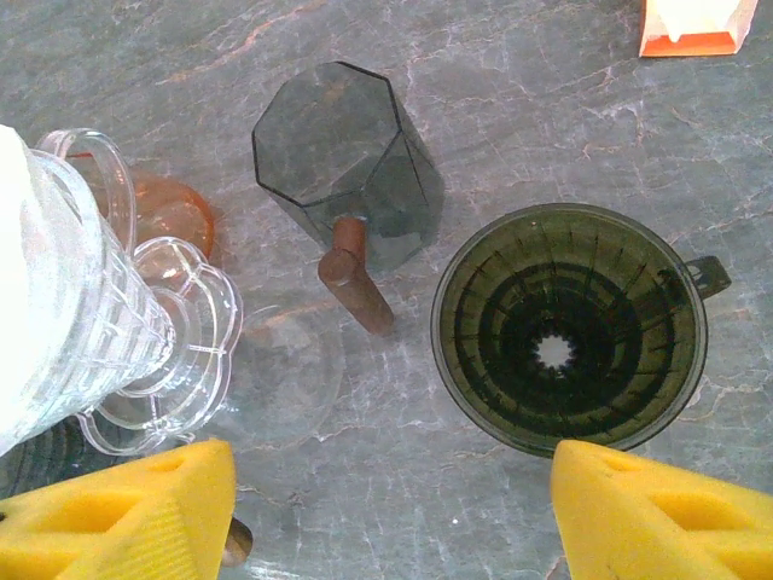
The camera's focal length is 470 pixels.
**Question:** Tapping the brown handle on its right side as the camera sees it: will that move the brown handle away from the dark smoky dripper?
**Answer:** yes

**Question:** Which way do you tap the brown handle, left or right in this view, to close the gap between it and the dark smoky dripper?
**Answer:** right

